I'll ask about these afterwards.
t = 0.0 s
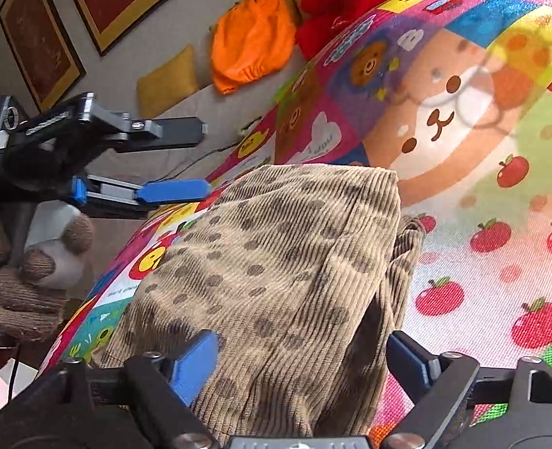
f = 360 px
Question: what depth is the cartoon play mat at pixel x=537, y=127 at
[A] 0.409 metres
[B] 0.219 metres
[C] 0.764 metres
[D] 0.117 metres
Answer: [B] 0.219 metres

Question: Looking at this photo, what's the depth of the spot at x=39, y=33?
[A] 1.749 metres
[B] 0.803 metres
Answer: [A] 1.749 metres

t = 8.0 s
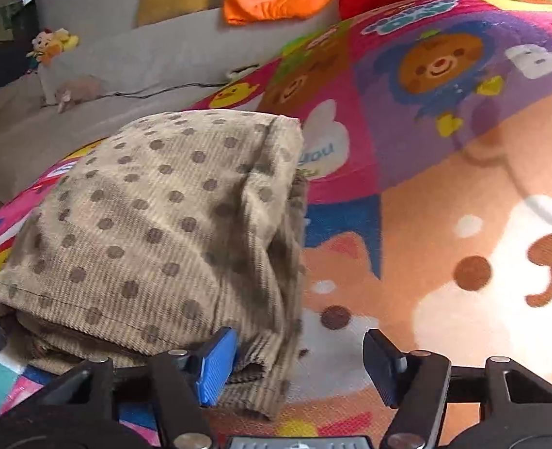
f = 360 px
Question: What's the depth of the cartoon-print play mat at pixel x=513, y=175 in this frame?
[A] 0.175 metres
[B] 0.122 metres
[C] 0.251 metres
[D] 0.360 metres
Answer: [A] 0.175 metres

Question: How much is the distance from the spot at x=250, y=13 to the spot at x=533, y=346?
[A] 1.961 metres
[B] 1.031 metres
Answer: [B] 1.031 metres

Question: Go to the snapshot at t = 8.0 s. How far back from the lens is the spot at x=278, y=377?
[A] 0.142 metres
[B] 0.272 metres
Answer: [A] 0.142 metres

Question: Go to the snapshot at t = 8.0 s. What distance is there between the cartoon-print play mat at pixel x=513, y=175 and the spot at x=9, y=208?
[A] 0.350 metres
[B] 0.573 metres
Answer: [B] 0.573 metres

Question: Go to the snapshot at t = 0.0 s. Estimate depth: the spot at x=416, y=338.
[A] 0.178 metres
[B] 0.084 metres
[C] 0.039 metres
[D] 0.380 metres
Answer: [A] 0.178 metres

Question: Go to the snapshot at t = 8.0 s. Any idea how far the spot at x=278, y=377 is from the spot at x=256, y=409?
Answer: 0.017 metres.

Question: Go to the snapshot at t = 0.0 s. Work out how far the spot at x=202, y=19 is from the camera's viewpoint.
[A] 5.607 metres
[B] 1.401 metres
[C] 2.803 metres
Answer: [B] 1.401 metres

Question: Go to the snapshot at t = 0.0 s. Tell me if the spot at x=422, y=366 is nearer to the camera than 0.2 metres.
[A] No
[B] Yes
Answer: [B] Yes

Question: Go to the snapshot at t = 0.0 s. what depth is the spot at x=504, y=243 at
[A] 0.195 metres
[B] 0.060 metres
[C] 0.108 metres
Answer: [A] 0.195 metres

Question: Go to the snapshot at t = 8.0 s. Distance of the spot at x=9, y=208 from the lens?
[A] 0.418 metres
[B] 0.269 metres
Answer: [A] 0.418 metres

